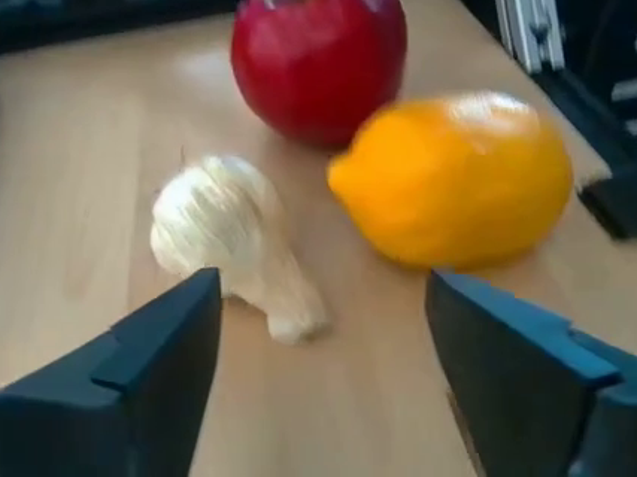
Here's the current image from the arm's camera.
> The orange-yellow lemon-like fruit at 454,178 and the red tomato at 318,49: which one is farther from the gripper's fingertips?
red tomato
> On screen, is the whitish garlic bulb positioned down or up compared with the red tomato at 318,49?
down
> Gripper needs clearance from the whitish garlic bulb. Right or left?
right
